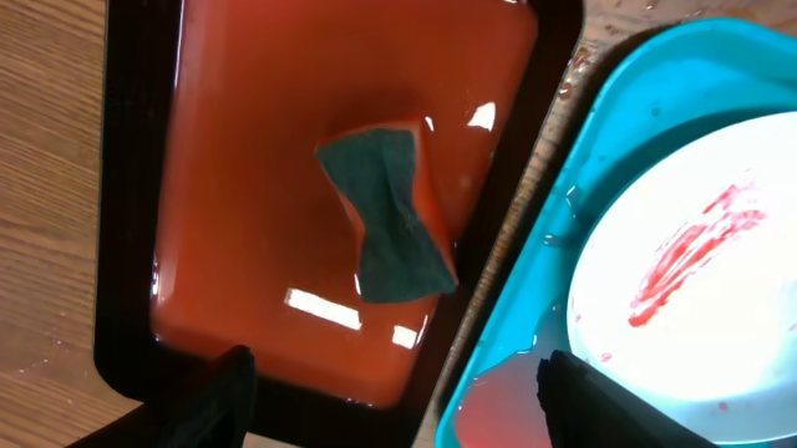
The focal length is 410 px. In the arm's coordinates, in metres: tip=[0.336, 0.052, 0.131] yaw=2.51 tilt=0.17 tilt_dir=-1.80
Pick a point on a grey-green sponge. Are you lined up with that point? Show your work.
Grey-green sponge: at (387, 224)
Going straight down, the gripper lands at: (412, 228)
Error right in the image ≈ -0.012 m
Error up in the image ≈ 0.001 m
Image right, in the arm's axes = (cos(yaw), sin(yaw)) = (cos(2.51), sin(2.51)) = (-0.807, 0.590)
Image up, in the arm's axes = (-sin(yaw), cos(yaw)) = (-0.590, -0.807)
Move = error right * image right + error up * image up = -0.012 * (-0.807, 0.590) + 0.001 * (-0.590, -0.807) = (0.009, -0.008) m
Target = tip + move = (0.336, 0.052) + (0.009, -0.008) = (0.345, 0.044) m
Length of the move = sqrt(0.009^2 + (-0.008)^2) = 0.012 m
Lined up (within 0.02 m)? 0.012 < 0.02, so yes
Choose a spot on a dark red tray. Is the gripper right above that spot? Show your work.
Dark red tray: at (249, 125)
Going straight down, the gripper lands at: (412, 228)
Error right in the image ≈ -0.088 m
Error up in the image ≈ 0.047 m
Image right, in the arm's axes = (cos(yaw), sin(yaw)) = (cos(2.51), sin(2.51)) = (-0.807, 0.590)
Image up, in the arm's axes = (-sin(yaw), cos(yaw)) = (-0.590, -0.807)
Move = error right * image right + error up * image up = -0.088 * (-0.807, 0.590) + 0.047 * (-0.590, -0.807) = (0.043, -0.090) m
Target = tip + move = (0.336, 0.052) + (0.043, -0.090) = (0.379, -0.038) m
Length of the move = sqrt(0.043^2 + (-0.090)^2) = 0.100 m
Lined up (within 0.02 m)? 0.100 >= 0.02, so no
